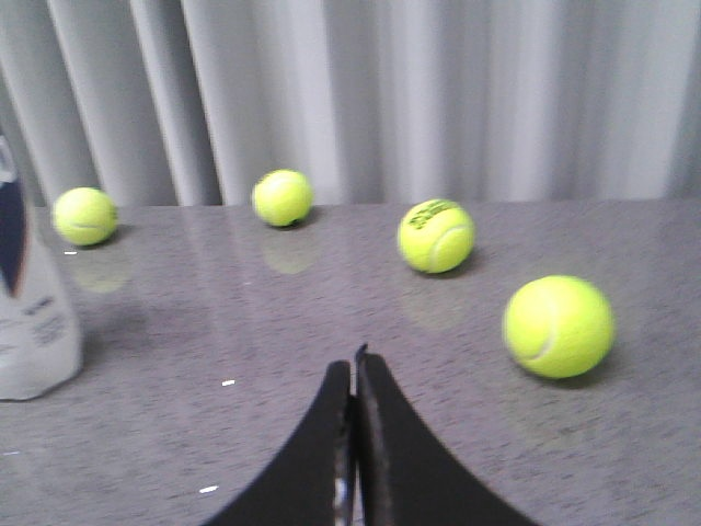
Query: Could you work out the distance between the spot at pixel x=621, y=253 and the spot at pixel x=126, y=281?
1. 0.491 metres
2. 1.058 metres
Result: 1. 0.491 metres
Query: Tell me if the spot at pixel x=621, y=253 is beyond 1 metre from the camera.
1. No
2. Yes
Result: 1. No
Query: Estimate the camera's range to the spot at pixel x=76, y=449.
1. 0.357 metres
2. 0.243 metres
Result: 1. 0.357 metres
